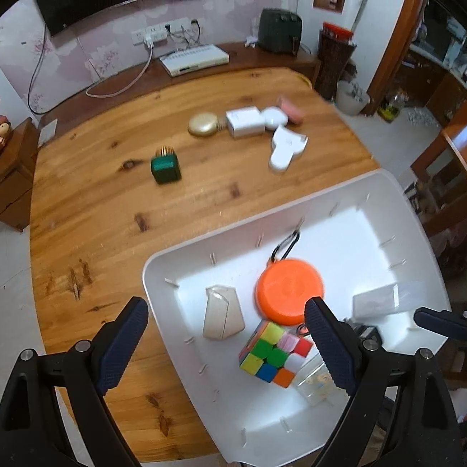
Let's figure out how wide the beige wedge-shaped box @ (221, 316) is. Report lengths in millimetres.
approximately 40 mm

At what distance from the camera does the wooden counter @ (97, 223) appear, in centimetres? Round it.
approximately 29 cm

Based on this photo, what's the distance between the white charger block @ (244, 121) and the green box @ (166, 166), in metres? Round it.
approximately 0.15 m

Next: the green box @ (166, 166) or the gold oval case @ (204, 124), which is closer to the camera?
the green box

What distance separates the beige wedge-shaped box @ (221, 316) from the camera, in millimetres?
approximately 225 mm

